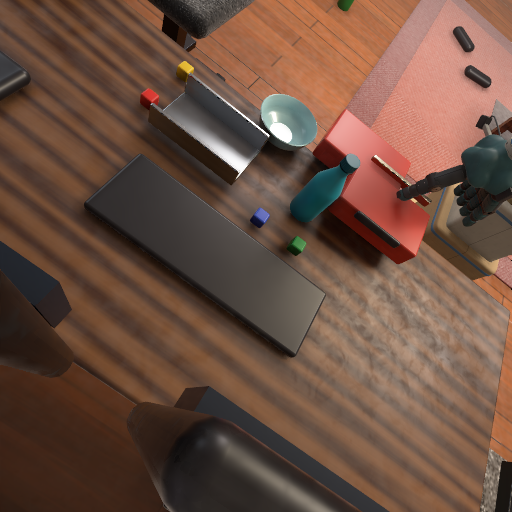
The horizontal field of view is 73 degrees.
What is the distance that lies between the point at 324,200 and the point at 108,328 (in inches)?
18.43

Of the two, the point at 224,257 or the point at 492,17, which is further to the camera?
the point at 492,17

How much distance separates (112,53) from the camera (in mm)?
770

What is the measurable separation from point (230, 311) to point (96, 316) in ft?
0.746

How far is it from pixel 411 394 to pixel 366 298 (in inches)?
8.73

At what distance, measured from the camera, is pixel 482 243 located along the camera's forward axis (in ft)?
4.507

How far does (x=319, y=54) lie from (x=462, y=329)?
6.787 ft

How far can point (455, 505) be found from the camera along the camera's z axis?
0.693m

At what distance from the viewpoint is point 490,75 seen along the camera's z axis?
10.006ft

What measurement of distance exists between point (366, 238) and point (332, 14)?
242.3 centimetres

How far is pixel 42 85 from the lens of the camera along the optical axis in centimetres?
68.2

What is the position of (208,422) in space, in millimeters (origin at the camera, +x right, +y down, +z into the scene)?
(-17, 61, 126)

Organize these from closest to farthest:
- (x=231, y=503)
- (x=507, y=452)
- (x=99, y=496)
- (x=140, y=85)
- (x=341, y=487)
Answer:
1. (x=231, y=503)
2. (x=341, y=487)
3. (x=140, y=85)
4. (x=99, y=496)
5. (x=507, y=452)

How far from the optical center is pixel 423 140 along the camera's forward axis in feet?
7.671

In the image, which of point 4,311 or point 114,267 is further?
point 114,267

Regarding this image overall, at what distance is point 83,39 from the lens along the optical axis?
75.5 cm

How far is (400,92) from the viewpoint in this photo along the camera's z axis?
2.438m

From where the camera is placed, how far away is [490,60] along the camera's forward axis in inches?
124.27

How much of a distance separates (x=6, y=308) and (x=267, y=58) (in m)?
2.291

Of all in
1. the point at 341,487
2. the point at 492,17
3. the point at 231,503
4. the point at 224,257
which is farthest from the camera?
the point at 492,17

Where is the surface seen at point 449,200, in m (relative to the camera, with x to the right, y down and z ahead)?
(0.818, -0.235, 1.468)

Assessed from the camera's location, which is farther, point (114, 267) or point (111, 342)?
point (114, 267)

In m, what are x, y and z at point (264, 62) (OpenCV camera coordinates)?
(0.050, -1.146, 2.056)
